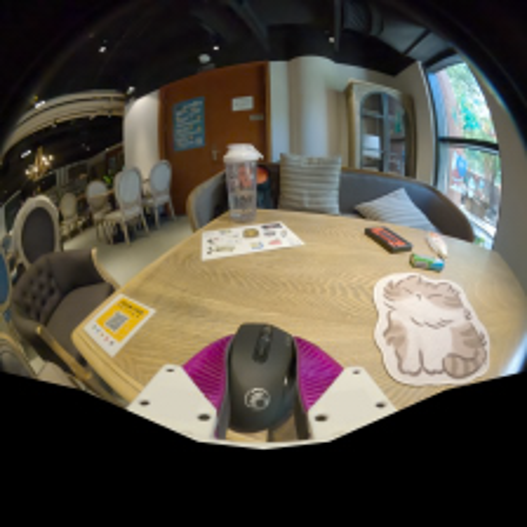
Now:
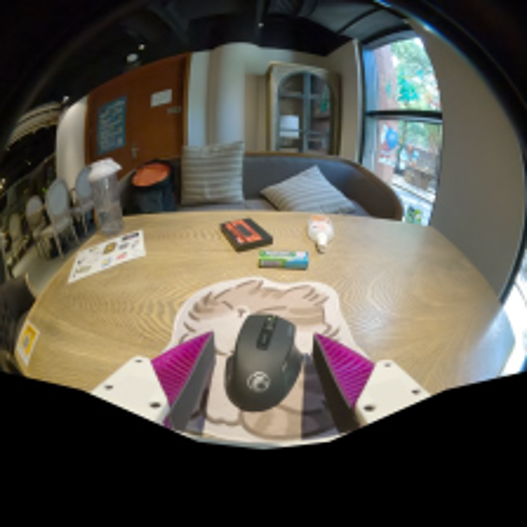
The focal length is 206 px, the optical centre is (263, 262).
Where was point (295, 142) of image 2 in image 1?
[376, 161]
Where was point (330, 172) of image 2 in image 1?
[415, 196]
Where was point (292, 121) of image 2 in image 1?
[374, 140]
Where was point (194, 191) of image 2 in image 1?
[292, 198]
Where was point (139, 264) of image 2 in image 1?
[305, 252]
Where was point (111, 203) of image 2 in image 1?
[252, 189]
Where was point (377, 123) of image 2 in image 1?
[448, 149]
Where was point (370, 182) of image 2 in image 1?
[448, 208]
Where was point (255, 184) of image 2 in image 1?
[349, 199]
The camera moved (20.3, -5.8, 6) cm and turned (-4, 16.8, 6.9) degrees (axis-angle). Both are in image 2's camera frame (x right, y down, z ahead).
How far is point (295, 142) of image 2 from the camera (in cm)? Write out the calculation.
Same point in image 1: (376, 161)
Lens distortion: too large to triangulate
Depth by eye ≈ 206.1 cm
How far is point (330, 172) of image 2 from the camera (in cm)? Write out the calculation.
Same point in image 1: (415, 196)
Lens distortion: too large to triangulate
Depth by eye ≈ 133.7 cm
